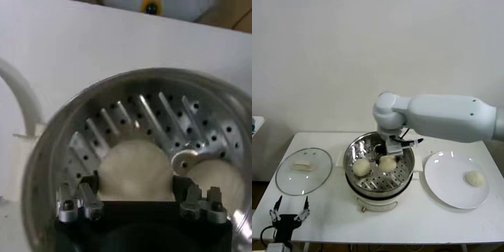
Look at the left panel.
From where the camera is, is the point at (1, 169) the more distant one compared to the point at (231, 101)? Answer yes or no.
Yes.
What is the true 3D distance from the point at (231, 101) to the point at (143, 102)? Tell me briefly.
~4 inches
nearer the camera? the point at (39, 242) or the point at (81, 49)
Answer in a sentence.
It looks like the point at (39, 242) is nearer.
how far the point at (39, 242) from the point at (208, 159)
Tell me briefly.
About 9 inches apart.
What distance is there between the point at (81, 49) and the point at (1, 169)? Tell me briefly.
About 11 inches.
